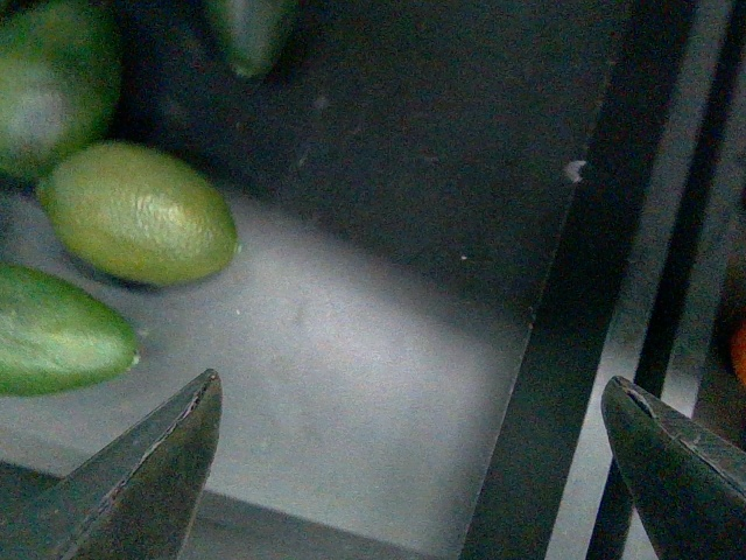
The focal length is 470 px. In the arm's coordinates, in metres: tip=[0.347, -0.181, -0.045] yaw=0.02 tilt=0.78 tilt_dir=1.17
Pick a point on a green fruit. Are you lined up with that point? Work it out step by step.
Green fruit: pixel (63, 341)
Going straight down, the gripper lands at: (271, 375)
Gap right in the image ≈ -0.091 m
Gap up in the image ≈ 0.013 m
Image right, in the arm's axes = (cos(yaw), sin(yaw)) = (cos(0.02), sin(0.02)) = (1.000, 0.020)
Image up, in the arm's axes = (-sin(yaw), cos(yaw)) = (-0.020, 1.000)
Move = gap right × image right + gap up × image up = -0.091 × (1.000, 0.020) + 0.013 × (-0.020, 1.000) = (-0.091, 0.011) m
New position = tip + move = (0.347, -0.181) + (-0.091, 0.011) = (0.256, -0.170) m
Distance to move = √((-0.091)² + 0.011²) = 0.092 m
Lined up (within 0.02 m)? 0.092 ≥ 0.02, so no
